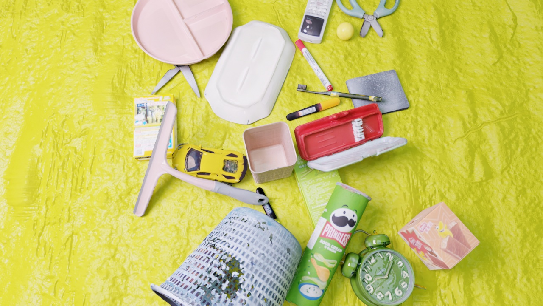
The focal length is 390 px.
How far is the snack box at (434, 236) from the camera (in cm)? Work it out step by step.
Endpoints: (417, 214), (459, 262)
Actual size: about 11.9 cm
Size in the image = sqrt((459 - 417)^2 + (262 - 214)^2) = 64 px
Depth = focal length * actual size / size in the image = 390 * 11.9 / 64 = 72.5 cm
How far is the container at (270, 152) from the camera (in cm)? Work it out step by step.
Endpoints: (264, 124), (277, 179)
Actual size: about 11.1 cm
Size in the image = sqrt((277 - 264)^2 + (179 - 124)^2) = 57 px
Depth = focal length * actual size / size in the image = 390 * 11.1 / 57 = 75.9 cm
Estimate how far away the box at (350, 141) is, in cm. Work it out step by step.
Endpoints: (310, 168), (402, 137)
Actual size: about 19.1 cm
Size in the image = sqrt((402 - 310)^2 + (168 - 137)^2) = 97 px
Depth = focal length * actual size / size in the image = 390 * 19.1 / 97 = 76.8 cm
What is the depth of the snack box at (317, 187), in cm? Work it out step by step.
Endpoints: (336, 170), (314, 227)
Actual size: about 12.4 cm
Size in the image = sqrt((336 - 314)^2 + (227 - 170)^2) = 61 px
Depth = focal length * actual size / size in the image = 390 * 12.4 / 61 = 79.3 cm
